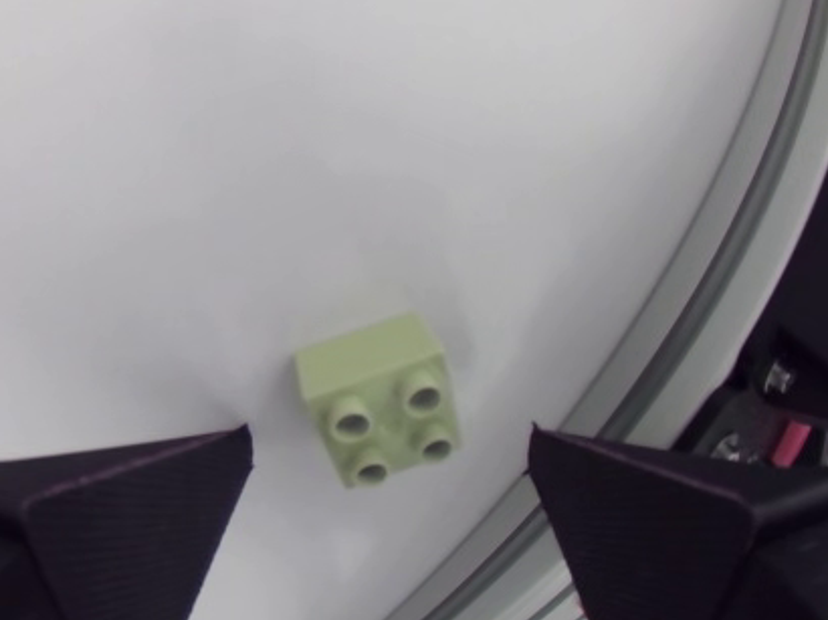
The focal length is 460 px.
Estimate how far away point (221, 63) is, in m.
0.075
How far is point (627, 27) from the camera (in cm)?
9.0
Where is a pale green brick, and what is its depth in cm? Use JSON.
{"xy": [374, 404], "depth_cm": 9.6}
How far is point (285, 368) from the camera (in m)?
0.110
